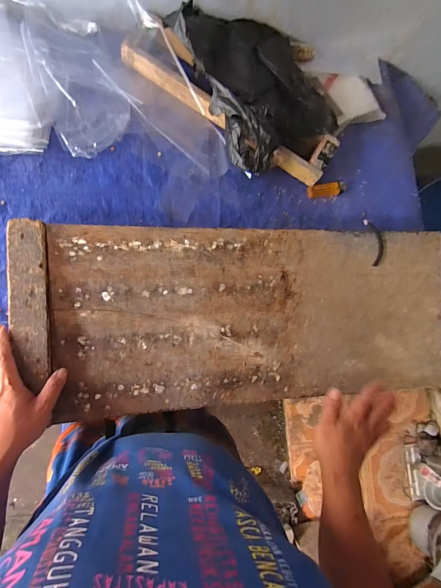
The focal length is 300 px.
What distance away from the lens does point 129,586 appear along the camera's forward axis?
172 millimetres

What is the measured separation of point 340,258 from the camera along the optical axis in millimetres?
573

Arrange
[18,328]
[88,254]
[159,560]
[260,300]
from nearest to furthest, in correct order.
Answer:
[159,560], [18,328], [88,254], [260,300]

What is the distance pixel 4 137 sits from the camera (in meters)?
0.46

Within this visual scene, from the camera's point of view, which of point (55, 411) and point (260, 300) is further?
point (260, 300)

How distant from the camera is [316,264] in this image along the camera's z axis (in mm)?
558

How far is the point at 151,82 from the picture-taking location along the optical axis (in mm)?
578

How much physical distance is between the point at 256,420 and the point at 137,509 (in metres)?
1.25

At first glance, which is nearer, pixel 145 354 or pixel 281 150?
pixel 145 354

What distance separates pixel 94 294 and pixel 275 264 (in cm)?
30.8

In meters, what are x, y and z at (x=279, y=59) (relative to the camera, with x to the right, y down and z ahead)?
(0.104, -0.438, 0.621)

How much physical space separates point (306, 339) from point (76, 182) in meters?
0.48

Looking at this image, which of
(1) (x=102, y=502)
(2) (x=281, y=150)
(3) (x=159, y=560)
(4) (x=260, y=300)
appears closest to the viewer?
(3) (x=159, y=560)

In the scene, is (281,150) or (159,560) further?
(281,150)

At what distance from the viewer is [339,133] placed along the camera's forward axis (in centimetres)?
67.7

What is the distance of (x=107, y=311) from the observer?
44.2cm

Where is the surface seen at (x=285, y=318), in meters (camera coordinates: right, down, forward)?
(0.109, 0.047, 0.532)

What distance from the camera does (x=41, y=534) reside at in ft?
0.68

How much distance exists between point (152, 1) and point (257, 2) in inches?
7.48

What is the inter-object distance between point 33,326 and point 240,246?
1.141 feet

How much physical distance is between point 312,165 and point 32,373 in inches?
23.69

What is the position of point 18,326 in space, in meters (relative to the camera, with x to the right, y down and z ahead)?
(-0.284, 0.047, 0.383)

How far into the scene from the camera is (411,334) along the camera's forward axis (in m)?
0.61
